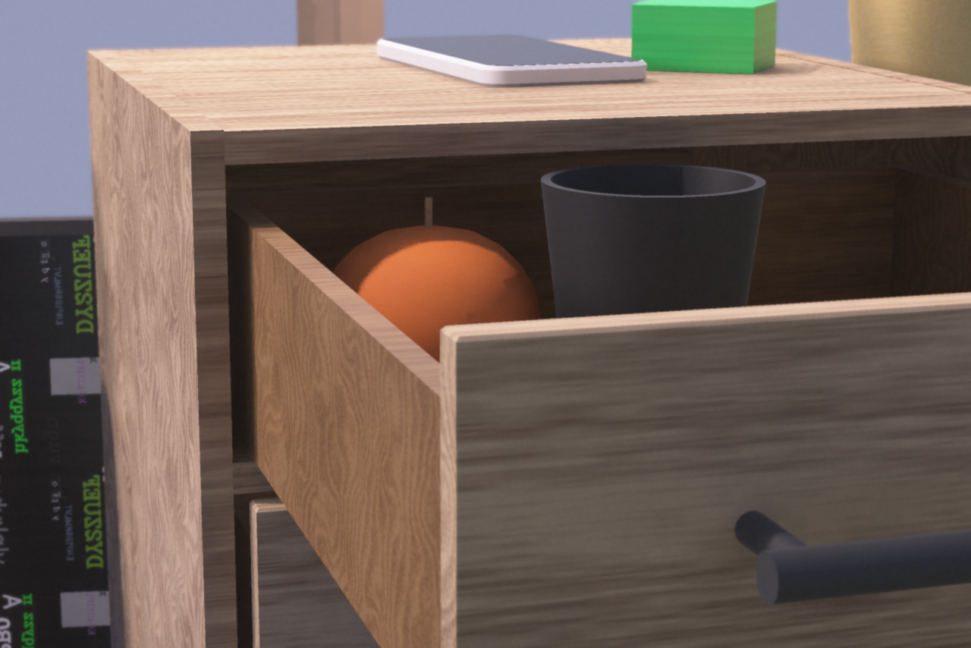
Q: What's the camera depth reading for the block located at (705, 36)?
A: 32.2 in
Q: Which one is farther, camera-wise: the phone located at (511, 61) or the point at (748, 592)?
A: the phone located at (511, 61)
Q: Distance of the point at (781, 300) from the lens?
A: 30.3 in
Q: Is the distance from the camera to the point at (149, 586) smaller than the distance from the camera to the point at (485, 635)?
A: no
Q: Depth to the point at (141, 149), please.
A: 29.5 in
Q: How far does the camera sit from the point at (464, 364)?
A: 16.3 in
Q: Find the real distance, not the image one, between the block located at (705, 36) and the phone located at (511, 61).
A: 3.4 in
